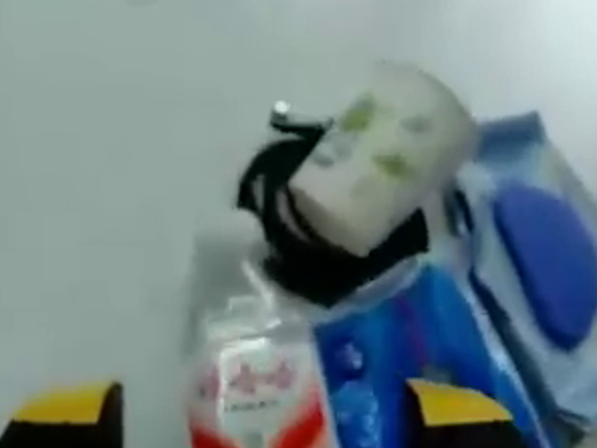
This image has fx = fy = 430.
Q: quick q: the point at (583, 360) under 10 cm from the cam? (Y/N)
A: N
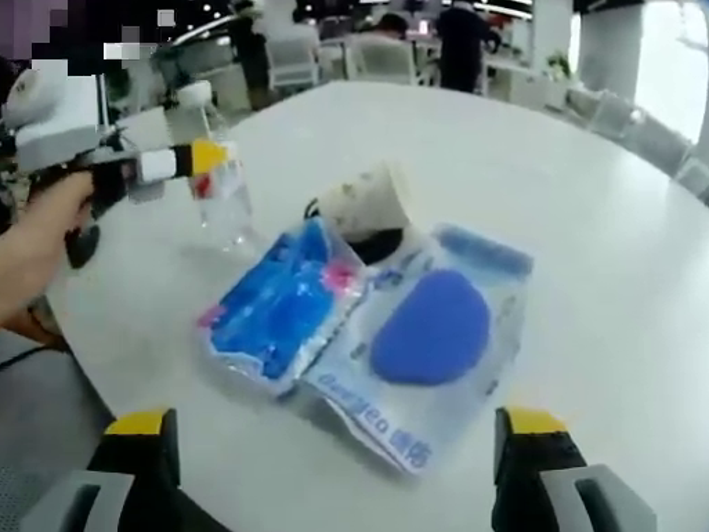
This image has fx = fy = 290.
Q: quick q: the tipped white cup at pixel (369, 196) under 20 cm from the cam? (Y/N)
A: N
